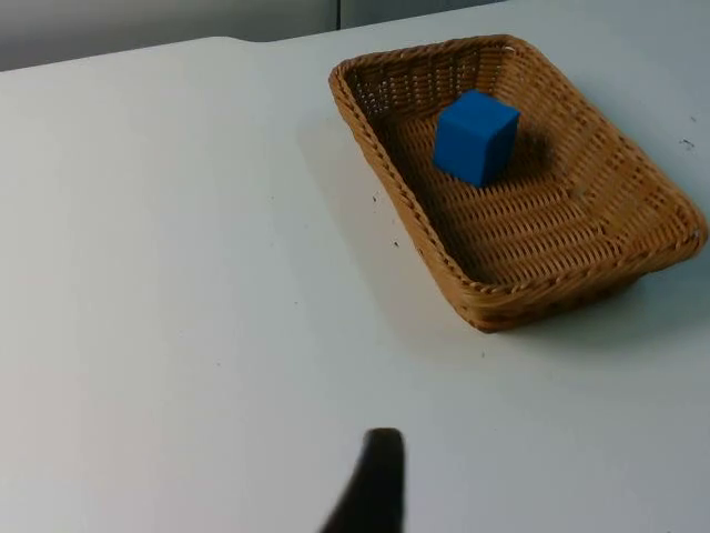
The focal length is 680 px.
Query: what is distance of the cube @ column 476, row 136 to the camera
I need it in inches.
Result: ~21.3 inches
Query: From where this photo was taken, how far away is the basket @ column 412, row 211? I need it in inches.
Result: ~18.9 inches
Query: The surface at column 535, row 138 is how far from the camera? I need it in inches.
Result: ~24.1 inches
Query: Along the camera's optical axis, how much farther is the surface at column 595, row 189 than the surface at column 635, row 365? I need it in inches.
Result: ~3.2 inches
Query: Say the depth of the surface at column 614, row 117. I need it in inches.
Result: ~26.4 inches
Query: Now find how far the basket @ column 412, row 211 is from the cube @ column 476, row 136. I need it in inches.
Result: ~4.2 inches
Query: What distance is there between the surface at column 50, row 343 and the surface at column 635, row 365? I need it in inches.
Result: ~15.9 inches
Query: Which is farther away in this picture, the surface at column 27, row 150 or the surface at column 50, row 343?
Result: the surface at column 27, row 150
